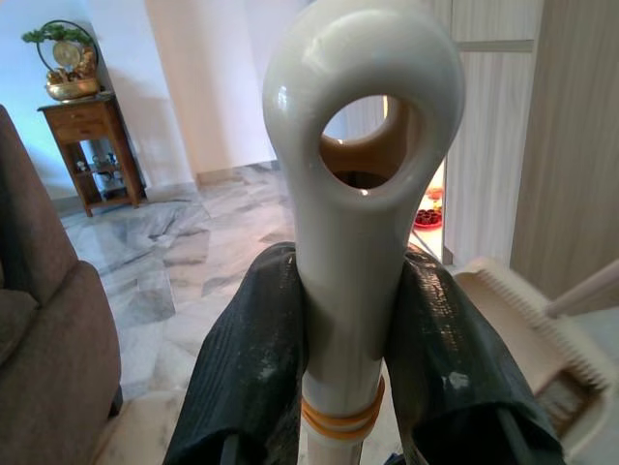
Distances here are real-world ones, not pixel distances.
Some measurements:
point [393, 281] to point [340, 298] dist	10 millimetres
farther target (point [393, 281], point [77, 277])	Point [77, 277]
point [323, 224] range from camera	66 millimetres
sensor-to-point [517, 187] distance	974 millimetres
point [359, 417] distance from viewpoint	105 millimetres
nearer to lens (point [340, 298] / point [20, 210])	Point [340, 298]
